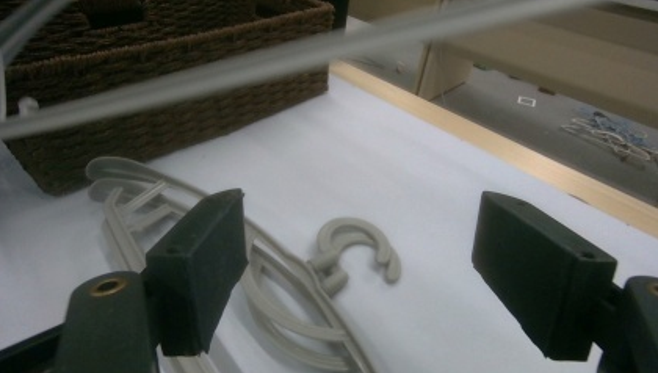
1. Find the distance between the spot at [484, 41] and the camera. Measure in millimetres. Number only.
1522
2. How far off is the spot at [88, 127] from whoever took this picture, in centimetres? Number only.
31.3
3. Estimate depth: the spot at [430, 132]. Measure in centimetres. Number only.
46.7
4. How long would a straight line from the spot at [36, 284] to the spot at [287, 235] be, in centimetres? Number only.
19.6
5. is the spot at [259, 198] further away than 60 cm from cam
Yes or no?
No
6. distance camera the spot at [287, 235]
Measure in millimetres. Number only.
314
